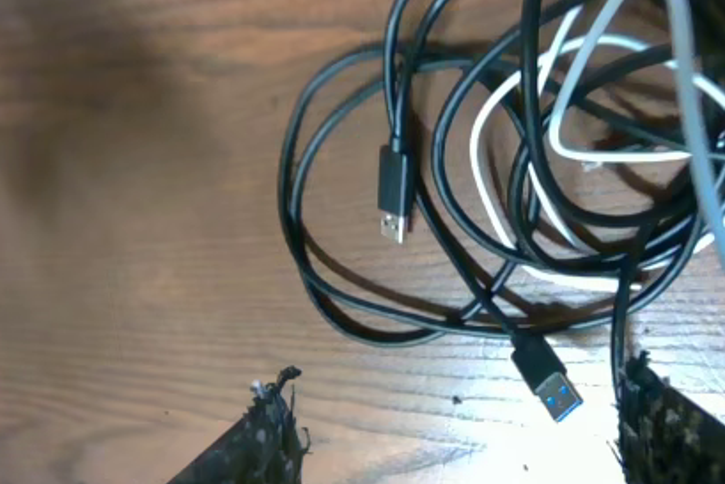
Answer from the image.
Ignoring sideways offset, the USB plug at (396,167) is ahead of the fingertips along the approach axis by 148mm.
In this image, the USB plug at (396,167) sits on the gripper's left.
